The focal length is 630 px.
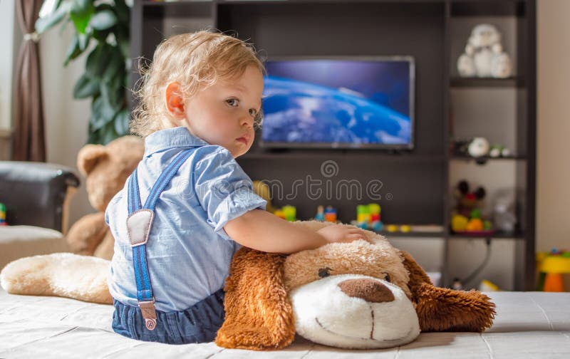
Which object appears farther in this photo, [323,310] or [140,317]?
[140,317]

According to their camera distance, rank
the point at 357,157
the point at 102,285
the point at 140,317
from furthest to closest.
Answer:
the point at 357,157
the point at 102,285
the point at 140,317

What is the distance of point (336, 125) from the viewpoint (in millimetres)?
3406

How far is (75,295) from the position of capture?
3.63ft

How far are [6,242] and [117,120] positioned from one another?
1.96 m

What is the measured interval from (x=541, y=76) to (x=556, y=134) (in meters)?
0.32

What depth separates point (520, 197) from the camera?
129 inches

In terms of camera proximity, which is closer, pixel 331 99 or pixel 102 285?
pixel 102 285

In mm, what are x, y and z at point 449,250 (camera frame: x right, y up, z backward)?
(894, -386, -3420)

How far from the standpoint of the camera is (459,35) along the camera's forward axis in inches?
136

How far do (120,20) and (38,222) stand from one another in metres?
1.68

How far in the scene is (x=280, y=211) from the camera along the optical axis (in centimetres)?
338

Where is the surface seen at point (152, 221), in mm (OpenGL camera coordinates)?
(-182, -57, -860)

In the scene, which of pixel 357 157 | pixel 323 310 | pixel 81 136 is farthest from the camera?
pixel 81 136

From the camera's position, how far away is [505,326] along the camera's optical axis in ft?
2.96

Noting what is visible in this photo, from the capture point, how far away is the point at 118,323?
91 centimetres

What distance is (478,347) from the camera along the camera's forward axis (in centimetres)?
75

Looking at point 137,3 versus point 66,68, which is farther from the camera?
point 66,68

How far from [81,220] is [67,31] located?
160cm

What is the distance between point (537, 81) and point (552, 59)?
147mm

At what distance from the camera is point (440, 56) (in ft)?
11.5

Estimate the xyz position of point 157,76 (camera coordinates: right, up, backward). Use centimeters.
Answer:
(-21, 17, -102)

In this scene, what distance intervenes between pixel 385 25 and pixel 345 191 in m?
0.95
